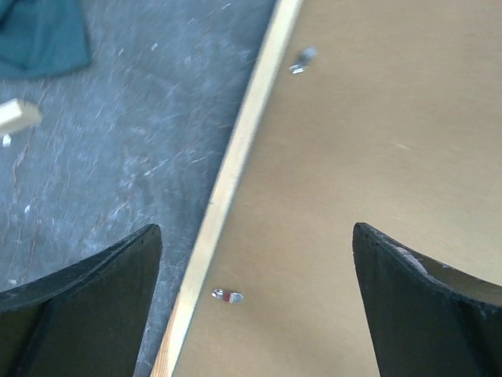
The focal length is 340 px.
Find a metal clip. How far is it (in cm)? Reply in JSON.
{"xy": [233, 298], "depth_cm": 25.7}
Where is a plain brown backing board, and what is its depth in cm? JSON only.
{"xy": [422, 137], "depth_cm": 25.3}
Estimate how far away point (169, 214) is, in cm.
26.4
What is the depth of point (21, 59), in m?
0.25
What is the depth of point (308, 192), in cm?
25.5
